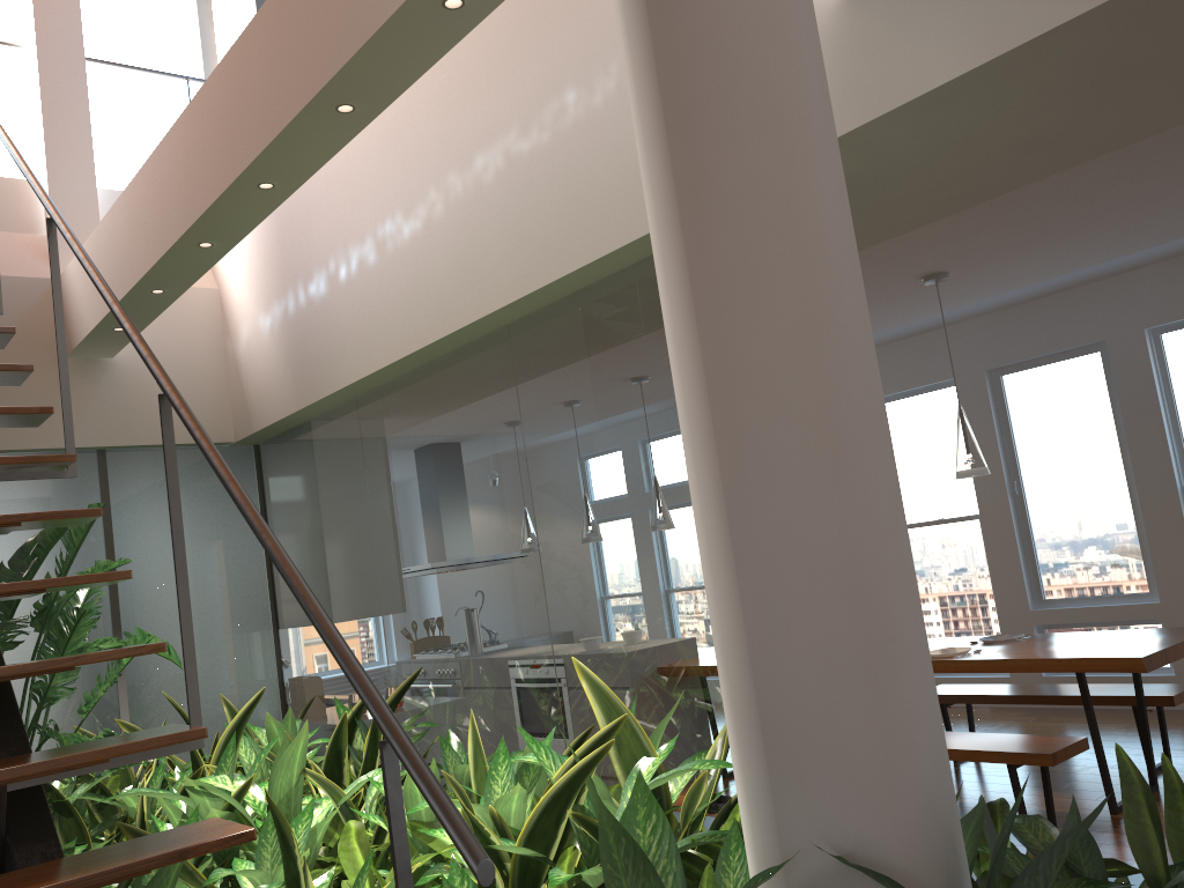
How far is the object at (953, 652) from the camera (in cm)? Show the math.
Edges: (930, 653), (971, 650)
Real size ≈ 19.8 cm
Apparent size = √((971 − 930)² + (653 − 650)²) = 41 px
Focal length ≈ 1030 px
Distance from the camera = focal length × real size ÷ apparent size = 1030 × 19.8 ÷ 41 = 497.4 cm
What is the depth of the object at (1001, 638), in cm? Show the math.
Edges: (980, 640), (1029, 636)
Real size ≈ 25.3 cm
Apparent size = √((1029 − 980)² + (640 − 636)²) = 49 px
Distance from the camera = focal length × real size ÷ apparent size = 1030 × 25.3 ÷ 49 = 531.8 cm
